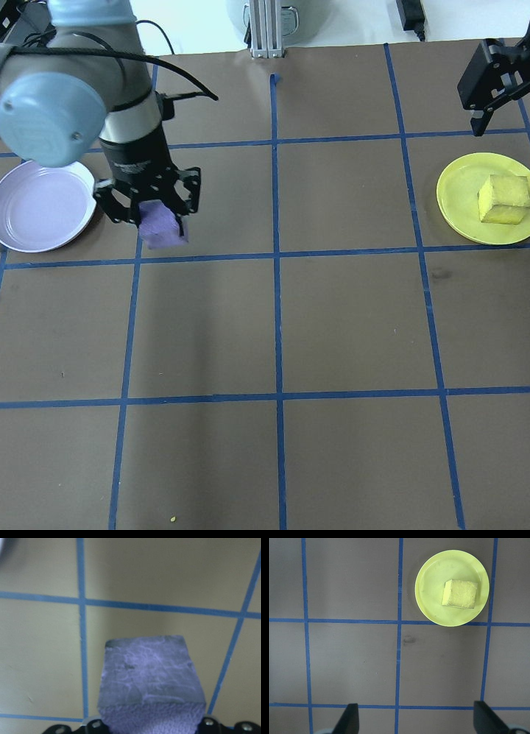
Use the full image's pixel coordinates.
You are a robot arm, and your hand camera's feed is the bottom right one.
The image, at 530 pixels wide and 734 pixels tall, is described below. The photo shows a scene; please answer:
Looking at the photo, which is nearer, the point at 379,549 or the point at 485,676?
the point at 379,549

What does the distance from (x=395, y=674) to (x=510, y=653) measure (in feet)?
1.040

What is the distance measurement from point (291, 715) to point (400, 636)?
1.267ft

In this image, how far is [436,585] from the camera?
1.579 ft

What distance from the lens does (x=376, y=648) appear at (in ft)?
1.663

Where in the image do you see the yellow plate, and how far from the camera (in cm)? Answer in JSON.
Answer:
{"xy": [432, 587], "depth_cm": 48.1}

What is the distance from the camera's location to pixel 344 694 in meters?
0.526

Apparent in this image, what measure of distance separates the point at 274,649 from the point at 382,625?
0.297m

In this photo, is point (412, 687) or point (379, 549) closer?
point (379, 549)

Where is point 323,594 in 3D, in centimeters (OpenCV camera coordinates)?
(-19.9, -10.7, 48.4)

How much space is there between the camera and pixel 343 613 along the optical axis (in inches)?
19.38

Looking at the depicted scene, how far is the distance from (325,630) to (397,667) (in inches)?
8.49

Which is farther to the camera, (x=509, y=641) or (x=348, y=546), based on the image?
(x=509, y=641)

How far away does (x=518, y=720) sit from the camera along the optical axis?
54.1 cm

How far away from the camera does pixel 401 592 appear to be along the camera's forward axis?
48.5 centimetres

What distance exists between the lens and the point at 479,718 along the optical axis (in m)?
0.135

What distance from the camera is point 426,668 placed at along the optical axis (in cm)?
51.6

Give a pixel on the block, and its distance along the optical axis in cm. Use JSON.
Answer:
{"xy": [459, 593], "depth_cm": 42.6}

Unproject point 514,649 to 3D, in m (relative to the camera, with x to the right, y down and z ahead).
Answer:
(0.307, 0.038, 0.510)
